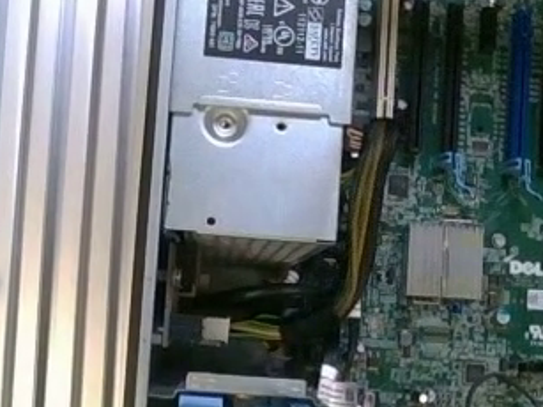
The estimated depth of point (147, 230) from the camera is 24.1 cm.
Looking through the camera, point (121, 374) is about 39.7 cm away.
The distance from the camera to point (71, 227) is 40.9 cm.
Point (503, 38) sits 42.4 cm from the camera.
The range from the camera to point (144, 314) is 23.6 cm.
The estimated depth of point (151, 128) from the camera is 24.7 cm.
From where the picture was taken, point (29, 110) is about 41.7 cm away.
